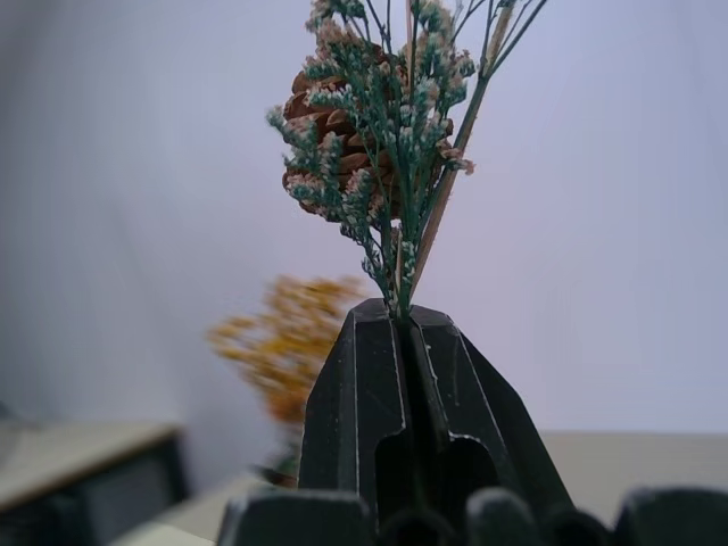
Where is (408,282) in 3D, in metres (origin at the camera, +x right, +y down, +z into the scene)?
(0.010, 0.002, 0.093)

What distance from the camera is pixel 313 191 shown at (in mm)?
100

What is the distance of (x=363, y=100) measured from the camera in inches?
3.67

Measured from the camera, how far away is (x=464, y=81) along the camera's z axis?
9.2cm

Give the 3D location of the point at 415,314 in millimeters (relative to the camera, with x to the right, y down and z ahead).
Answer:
(11, 8, 86)

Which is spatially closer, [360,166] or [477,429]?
[477,429]

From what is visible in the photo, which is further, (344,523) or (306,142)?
(306,142)

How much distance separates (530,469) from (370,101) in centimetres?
7.3

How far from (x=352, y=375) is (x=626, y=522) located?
0.124 feet

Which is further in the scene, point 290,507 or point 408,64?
point 408,64

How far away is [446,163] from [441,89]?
1.5 cm

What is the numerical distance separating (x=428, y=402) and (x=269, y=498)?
26mm

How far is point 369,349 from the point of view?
0.072 m

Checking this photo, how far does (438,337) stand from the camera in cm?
7.6

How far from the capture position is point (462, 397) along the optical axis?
6.4 cm

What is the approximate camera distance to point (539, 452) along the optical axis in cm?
6.4

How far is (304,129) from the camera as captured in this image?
9.9 cm

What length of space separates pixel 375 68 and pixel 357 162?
2.0 centimetres

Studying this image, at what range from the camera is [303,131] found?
10.0cm

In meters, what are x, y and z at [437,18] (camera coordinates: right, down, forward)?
(0.016, -0.051, 0.090)
